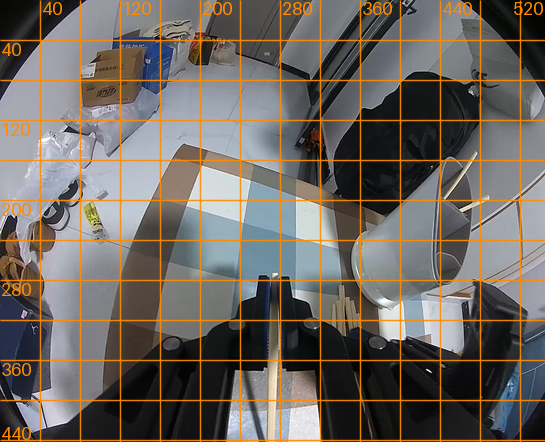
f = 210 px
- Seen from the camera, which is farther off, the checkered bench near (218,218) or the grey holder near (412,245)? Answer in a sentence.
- Comparing the checkered bench near (218,218) with the grey holder near (412,245), the object at greater depth is the checkered bench.
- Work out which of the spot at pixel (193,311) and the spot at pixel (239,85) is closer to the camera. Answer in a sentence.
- From the camera's viewpoint, the closer of the spot at pixel (193,311) and the spot at pixel (239,85) is the spot at pixel (193,311).
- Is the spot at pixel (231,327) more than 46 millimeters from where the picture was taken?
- yes
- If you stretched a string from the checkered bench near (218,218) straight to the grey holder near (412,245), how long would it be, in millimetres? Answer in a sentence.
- A string stretched from the checkered bench near (218,218) to the grey holder near (412,245) would measure 192 millimeters.
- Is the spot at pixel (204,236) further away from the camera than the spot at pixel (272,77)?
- no
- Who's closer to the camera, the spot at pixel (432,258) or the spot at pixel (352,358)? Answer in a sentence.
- Of the spot at pixel (432,258) and the spot at pixel (352,358), the shallower in depth is the spot at pixel (352,358).
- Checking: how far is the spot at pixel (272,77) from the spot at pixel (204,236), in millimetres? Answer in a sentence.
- Going straight from the spot at pixel (272,77) to the spot at pixel (204,236) covers 1886 millimeters.
